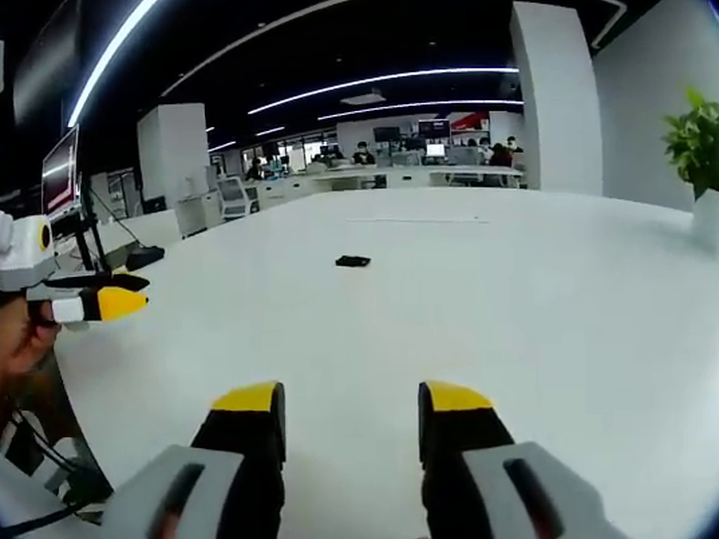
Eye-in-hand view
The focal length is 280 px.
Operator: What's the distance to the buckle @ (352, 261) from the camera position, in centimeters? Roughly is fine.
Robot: Roughly 36 centimeters.
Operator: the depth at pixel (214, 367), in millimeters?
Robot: Roughly 189 millimeters.
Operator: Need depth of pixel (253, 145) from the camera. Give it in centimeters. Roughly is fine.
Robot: Roughly 521 centimeters.
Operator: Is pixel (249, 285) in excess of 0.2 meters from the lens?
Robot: Yep.
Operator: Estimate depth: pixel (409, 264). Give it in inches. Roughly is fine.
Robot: Roughly 13 inches.
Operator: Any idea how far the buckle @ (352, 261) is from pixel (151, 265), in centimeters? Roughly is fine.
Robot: Roughly 43 centimeters.
